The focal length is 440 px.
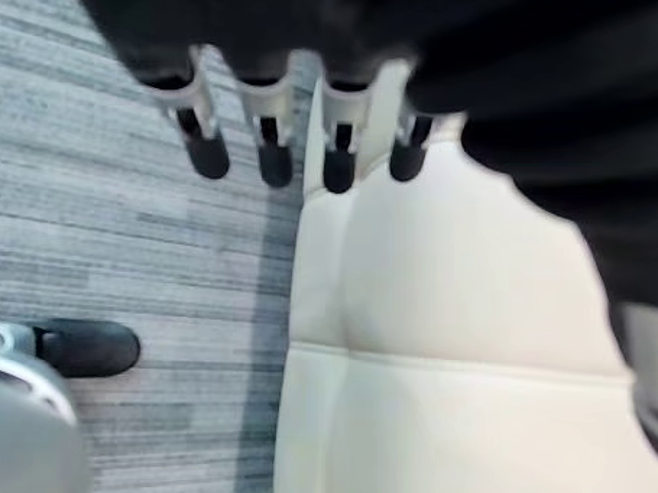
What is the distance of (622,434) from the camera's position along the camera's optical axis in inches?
14.09

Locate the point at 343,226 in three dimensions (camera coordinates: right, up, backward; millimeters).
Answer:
(15, 20, -450)

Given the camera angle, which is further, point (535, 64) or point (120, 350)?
point (120, 350)

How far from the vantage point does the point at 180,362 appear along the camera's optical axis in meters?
0.580

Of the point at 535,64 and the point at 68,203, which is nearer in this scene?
the point at 535,64

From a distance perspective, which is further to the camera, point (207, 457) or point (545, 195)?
point (207, 457)

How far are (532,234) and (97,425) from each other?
20.94 inches

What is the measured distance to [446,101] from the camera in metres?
0.075

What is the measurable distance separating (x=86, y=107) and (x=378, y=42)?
60.8 centimetres

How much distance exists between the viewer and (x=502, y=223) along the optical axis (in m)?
0.347

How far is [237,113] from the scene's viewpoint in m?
0.654

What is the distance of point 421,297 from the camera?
347 mm

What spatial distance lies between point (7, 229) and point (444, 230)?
49.6cm

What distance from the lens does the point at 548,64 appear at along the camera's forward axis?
0.209ft

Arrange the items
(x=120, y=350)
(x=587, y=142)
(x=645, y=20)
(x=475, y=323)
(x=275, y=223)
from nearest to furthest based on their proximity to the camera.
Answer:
(x=645, y=20)
(x=587, y=142)
(x=475, y=323)
(x=120, y=350)
(x=275, y=223)

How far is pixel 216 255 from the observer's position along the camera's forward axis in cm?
61.6

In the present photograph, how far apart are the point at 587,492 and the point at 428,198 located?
26.0 centimetres

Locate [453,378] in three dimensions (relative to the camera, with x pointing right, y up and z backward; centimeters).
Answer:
(9.4, -9.9, -32.6)

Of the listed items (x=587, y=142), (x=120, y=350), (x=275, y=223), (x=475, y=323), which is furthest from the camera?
(x=275, y=223)

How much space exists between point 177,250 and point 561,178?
1.863 ft

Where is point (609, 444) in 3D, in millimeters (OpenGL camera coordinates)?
(229, -161, -349)

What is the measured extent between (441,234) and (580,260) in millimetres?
123

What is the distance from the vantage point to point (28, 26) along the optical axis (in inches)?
21.84
